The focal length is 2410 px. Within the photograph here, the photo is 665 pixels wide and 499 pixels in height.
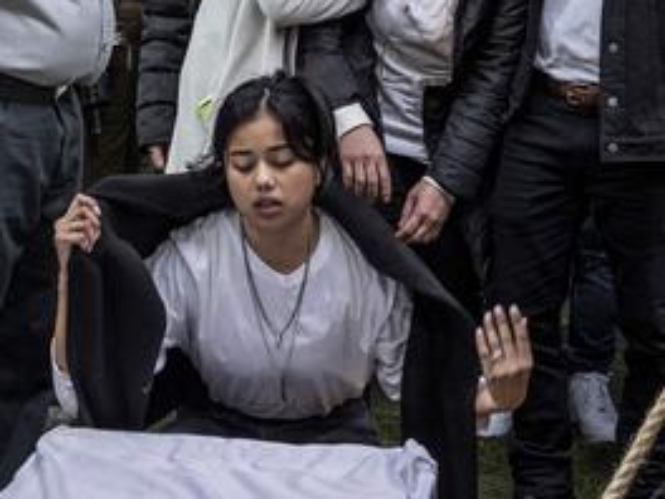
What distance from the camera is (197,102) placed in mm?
5914

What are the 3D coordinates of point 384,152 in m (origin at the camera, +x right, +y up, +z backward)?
(0.13, 0.24, -5.96)

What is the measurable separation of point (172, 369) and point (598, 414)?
1.64 m

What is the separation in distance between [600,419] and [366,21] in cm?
145

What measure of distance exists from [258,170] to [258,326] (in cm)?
36

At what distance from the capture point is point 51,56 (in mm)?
4924

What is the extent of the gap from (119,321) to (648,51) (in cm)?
143

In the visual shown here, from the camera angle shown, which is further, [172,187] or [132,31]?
[132,31]

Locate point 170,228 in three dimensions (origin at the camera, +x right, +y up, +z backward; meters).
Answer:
(-0.37, 0.05, -5.52)

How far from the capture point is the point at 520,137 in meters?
5.93

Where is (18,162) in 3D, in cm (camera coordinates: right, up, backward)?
(-65, 18, -498)

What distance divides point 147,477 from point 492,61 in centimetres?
153

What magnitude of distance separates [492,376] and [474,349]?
10 cm

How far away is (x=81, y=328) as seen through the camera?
5182mm

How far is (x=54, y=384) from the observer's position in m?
5.42

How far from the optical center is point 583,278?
23.0ft

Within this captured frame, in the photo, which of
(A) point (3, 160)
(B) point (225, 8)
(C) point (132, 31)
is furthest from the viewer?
(C) point (132, 31)

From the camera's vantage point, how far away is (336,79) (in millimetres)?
5862

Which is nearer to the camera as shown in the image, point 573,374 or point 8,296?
point 8,296

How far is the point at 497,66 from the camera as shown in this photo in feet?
19.3

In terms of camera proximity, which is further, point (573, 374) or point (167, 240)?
point (573, 374)

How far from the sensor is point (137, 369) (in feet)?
17.4

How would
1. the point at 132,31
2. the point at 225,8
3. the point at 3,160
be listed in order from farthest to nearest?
the point at 132,31 → the point at 225,8 → the point at 3,160
